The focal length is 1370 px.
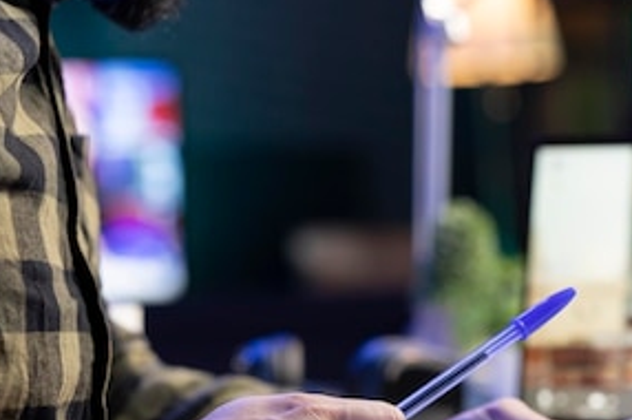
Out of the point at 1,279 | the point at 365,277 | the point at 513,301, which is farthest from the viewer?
the point at 365,277

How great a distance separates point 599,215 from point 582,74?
324cm

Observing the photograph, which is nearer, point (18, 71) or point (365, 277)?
point (18, 71)

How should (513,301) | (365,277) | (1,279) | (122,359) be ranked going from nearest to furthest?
(1,279) < (122,359) < (513,301) < (365,277)

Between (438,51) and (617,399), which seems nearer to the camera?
(617,399)

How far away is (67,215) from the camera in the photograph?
2.42 ft

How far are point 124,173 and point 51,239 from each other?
379 cm

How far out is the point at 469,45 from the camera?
297cm

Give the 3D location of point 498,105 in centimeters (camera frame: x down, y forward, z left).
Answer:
(-35, 458, -61)

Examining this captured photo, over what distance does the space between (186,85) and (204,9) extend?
0.28 m

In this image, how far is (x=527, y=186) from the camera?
1083 mm

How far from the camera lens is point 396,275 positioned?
4598 millimetres

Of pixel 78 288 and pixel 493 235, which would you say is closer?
pixel 78 288

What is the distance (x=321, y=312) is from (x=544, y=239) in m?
3.02

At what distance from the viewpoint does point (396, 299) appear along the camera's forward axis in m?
4.23

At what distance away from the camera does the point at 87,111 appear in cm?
442

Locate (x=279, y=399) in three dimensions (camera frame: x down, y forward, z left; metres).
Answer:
(0.09, 0.65, 0.02)

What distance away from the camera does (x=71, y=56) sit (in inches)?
186

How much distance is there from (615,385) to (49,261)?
48 centimetres

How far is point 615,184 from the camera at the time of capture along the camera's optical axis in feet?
3.43

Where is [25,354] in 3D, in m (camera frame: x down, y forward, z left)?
(0.07, 0.68, 0.14)

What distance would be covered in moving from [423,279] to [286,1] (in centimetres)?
329

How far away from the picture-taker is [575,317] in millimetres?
1042
